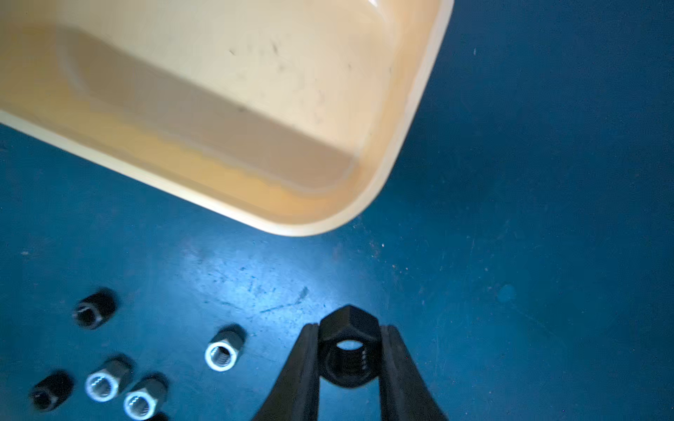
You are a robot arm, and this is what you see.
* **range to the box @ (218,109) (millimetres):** 173
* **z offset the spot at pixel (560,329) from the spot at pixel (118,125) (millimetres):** 29
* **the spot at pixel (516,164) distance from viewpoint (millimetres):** 182
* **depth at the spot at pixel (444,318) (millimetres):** 192
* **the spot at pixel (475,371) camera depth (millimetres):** 196
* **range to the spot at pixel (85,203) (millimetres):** 182
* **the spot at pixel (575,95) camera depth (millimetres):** 177
